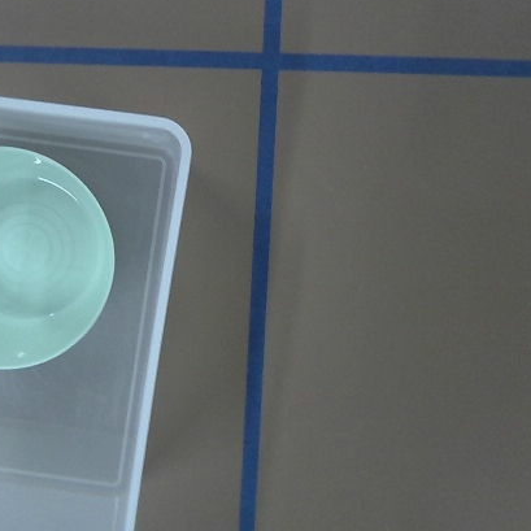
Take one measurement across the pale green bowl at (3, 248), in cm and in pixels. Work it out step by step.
Physical size ≈ 11.8 cm
Opposite edges: (2, 147), (2, 368)
Size in the image = 368 - 147 = 221 px
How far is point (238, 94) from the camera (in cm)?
35.0
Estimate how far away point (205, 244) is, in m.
0.358
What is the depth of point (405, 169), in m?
0.352
